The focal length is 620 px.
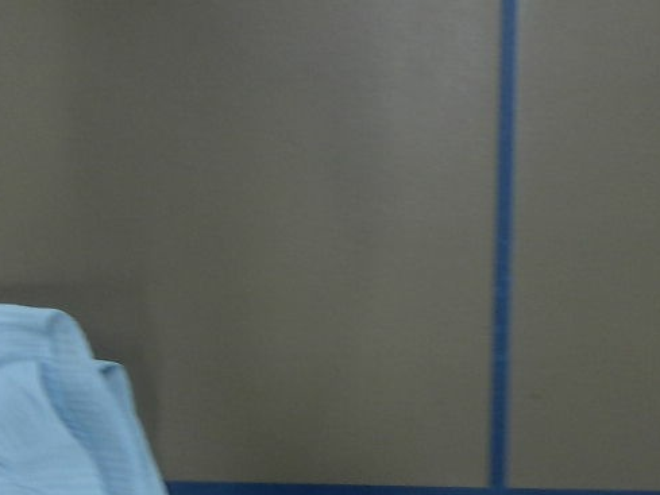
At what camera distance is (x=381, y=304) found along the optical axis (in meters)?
0.362

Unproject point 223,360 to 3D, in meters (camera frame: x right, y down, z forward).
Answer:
(-0.061, 0.065, 0.355)

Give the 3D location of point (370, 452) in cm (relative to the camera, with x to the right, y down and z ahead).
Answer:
(2.3, 11.6, 35.2)

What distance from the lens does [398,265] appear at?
0.364m

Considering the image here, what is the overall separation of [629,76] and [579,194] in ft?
0.264

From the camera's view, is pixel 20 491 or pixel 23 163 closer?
pixel 20 491

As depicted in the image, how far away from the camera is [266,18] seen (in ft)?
1.251

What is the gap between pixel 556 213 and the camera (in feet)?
1.212

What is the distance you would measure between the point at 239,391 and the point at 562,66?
27.3 cm

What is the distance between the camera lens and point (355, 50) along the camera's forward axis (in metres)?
0.379

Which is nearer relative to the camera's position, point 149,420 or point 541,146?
point 149,420

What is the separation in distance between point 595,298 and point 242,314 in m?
0.206

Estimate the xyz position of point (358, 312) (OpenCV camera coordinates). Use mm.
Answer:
(16, 38, 361)

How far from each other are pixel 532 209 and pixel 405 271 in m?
0.084

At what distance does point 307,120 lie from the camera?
1.224 feet

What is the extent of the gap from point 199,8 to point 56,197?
14.2 cm

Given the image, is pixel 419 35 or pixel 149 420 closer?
pixel 149 420

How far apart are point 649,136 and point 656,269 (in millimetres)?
80

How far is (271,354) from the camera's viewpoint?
0.356 meters

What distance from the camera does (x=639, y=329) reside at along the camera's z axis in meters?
0.362

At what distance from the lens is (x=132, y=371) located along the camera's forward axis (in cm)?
35.5
